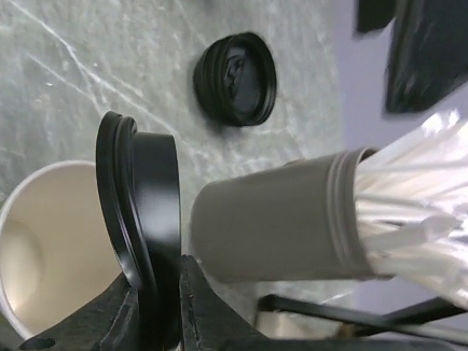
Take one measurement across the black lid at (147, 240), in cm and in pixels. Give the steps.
Physical size ≈ 1.9 cm
Edges: (112, 242), (180, 239)
Size in pixels = √((180 − 112)² + (242 − 239)²) = 68 px
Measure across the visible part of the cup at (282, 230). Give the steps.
Physical size ≈ 9.6 cm
Edges: (280, 167), (284, 279)
Size in pixels = √((284 − 280)² + (279 − 167)²) = 112 px
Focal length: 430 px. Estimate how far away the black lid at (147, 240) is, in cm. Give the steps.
Distance = focal length × physical size ÷ size in pixels = 430 × 1.9 ÷ 68 = 12.0 cm
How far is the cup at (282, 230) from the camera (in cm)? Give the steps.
Distance = focal length × physical size ÷ size in pixels = 430 × 9.6 ÷ 112 = 36.9 cm
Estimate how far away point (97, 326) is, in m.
0.09
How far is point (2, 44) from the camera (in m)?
0.29
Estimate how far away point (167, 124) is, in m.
0.40
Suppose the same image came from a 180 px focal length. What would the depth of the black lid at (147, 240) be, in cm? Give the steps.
Distance = focal length × physical size ÷ size in pixels = 180 × 1.9 ÷ 68 = 5.0 cm
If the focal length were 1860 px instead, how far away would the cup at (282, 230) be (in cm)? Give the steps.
Distance = focal length × physical size ÷ size in pixels = 1860 × 9.6 ÷ 112 = 159.4 cm
